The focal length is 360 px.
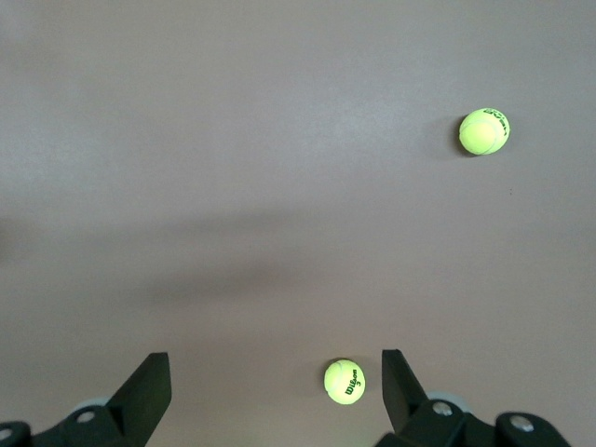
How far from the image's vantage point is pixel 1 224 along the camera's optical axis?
1.960 feet

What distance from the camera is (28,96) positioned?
0.561m

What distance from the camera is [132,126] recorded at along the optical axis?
1.864 feet

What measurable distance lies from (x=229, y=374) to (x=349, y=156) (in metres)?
0.434

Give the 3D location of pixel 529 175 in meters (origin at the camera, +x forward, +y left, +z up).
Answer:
(0.574, -0.368, 0.079)

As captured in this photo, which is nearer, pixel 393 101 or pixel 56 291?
pixel 393 101

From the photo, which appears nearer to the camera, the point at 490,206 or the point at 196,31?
the point at 196,31

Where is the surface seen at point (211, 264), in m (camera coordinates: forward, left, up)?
(0.607, 0.149, -0.066)

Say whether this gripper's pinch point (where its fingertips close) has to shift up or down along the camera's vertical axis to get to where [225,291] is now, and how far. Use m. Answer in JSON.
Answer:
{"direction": "down", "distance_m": 0.055}

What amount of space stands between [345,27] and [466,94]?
0.211 m

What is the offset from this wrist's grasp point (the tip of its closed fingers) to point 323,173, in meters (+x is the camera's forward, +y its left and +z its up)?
(0.414, -0.048, 0.142)

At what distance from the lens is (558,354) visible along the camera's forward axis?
62.7 cm

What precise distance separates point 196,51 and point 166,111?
10.2 cm

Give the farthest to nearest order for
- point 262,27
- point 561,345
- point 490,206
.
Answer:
point 561,345, point 490,206, point 262,27

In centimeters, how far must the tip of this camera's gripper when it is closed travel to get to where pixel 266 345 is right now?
49.4

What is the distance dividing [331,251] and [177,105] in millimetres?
339

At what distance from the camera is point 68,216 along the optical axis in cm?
59.5

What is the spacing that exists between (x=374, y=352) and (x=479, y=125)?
0.406 metres

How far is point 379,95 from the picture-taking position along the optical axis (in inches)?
21.87

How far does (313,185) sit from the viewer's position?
581mm

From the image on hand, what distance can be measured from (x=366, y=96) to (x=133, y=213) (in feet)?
1.378

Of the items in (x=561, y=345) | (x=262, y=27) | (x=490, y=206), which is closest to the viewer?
(x=262, y=27)

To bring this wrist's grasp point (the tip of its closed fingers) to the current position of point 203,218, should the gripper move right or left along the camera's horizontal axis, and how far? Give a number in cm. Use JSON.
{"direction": "left", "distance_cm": 14.8}

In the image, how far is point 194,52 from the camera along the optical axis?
548 millimetres

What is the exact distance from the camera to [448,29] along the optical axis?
1.763 feet

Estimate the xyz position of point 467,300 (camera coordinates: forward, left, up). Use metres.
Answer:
(0.612, -0.285, -0.129)
